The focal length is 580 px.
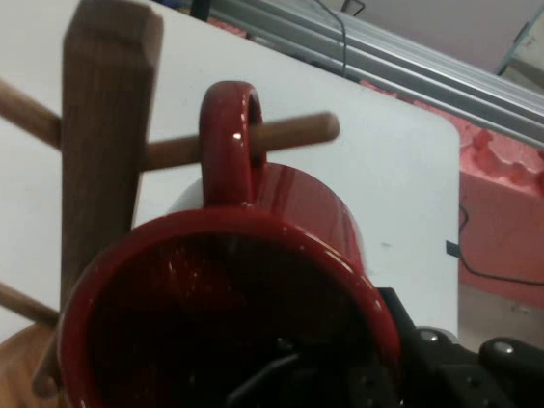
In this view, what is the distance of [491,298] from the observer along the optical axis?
1.447m

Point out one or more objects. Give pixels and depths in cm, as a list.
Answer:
- rack (103, 147): 17.6 cm

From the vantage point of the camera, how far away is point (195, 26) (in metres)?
0.718

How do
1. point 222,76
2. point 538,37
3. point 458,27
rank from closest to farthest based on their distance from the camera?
1. point 222,76
2. point 458,27
3. point 538,37

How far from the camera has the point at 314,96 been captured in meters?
0.700

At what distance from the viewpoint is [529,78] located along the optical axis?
216.5 centimetres

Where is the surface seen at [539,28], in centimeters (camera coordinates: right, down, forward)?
(118.1, -77.6, 261.2)

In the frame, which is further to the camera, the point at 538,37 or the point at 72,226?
the point at 538,37

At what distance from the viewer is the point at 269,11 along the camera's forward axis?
91.5 centimetres

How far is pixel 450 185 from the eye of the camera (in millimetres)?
670

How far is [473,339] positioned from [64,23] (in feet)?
3.641

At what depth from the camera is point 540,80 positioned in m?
2.177

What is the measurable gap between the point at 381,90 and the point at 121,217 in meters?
0.885

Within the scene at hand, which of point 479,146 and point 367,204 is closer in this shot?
point 367,204

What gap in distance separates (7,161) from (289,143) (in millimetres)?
413

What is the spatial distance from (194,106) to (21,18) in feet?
0.682

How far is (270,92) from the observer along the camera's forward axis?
68.2 centimetres

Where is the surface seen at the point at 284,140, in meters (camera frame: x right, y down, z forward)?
(0.004, -0.019, 0.174)
